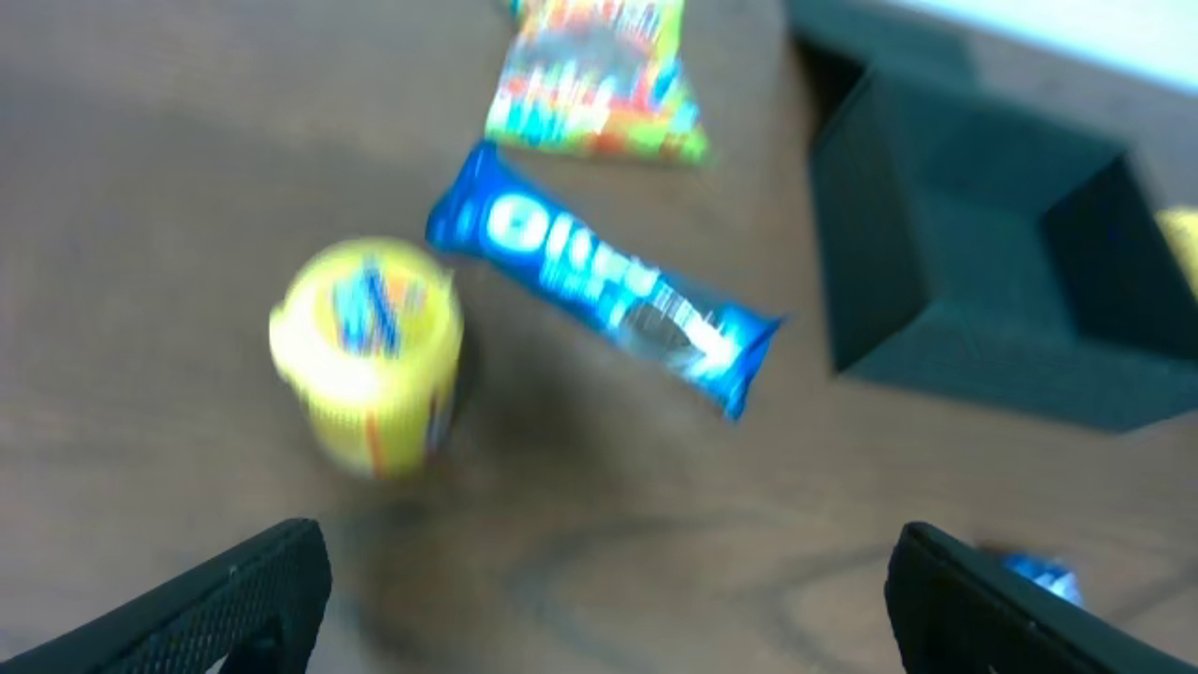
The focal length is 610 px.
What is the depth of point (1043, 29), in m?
0.629
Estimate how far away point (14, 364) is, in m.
0.238
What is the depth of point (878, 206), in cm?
34.6
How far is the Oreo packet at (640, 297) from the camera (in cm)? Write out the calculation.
Physical size ≈ 17.3 cm
Edges: (450, 188), (758, 365)
Apparent size = √((758 − 450)² + (365 − 188)²) = 355 px
Distance = focal length × physical size / apparent size = 610 × 17.3 / 355 = 29.7 cm
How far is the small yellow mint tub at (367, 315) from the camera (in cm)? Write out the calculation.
Physical size ≈ 5.5 cm
Edges: (270, 342), (455, 369)
Apparent size = √((455 − 270)² + (369 − 342)²) = 187 px
Distance = focal length × physical size / apparent size = 610 × 5.5 / 187 = 17.9 cm
